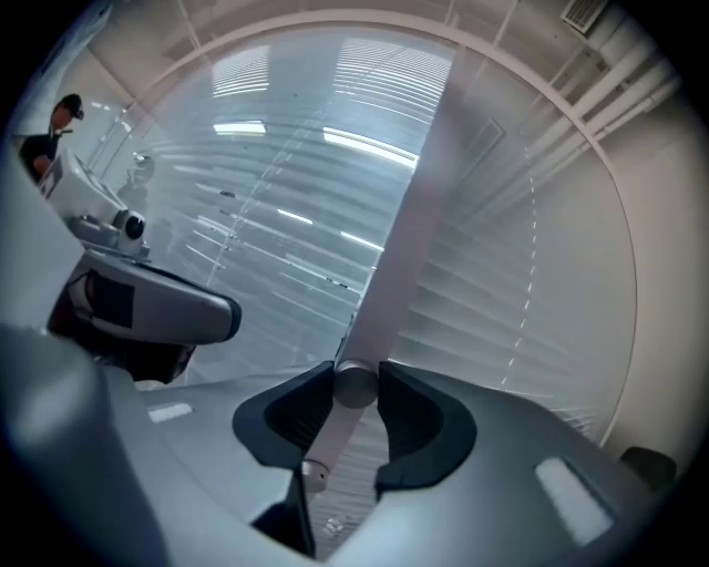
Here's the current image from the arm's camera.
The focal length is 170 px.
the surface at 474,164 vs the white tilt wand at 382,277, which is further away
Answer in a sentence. Of the surface at 474,164 and the white tilt wand at 382,277, the one sitting further away is the surface at 474,164.
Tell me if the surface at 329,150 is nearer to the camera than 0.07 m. No.
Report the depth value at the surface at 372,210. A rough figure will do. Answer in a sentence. The range from the camera to the surface at 372,210 is 0.16 m.
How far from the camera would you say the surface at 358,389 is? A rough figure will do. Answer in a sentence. The surface at 358,389 has a depth from the camera of 0.10 m.
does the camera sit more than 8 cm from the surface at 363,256 Yes.
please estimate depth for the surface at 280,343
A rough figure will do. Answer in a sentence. The distance from the camera to the surface at 280,343 is 0.14 m.
